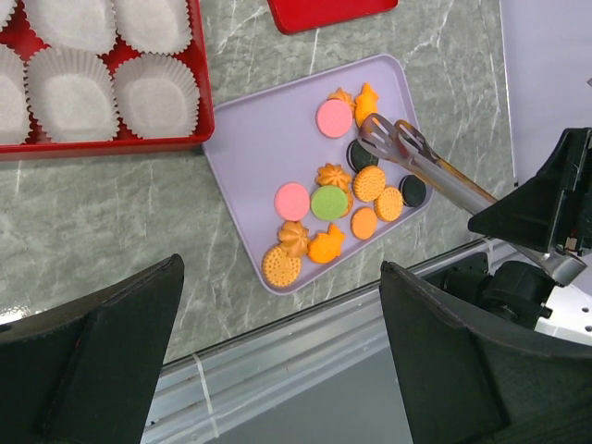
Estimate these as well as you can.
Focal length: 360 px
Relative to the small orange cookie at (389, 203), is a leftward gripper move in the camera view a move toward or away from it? Away from.
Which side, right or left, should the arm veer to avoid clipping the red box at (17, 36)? Right.
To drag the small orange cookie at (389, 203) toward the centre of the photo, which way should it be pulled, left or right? Left.
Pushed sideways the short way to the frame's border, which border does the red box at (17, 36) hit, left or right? Left.
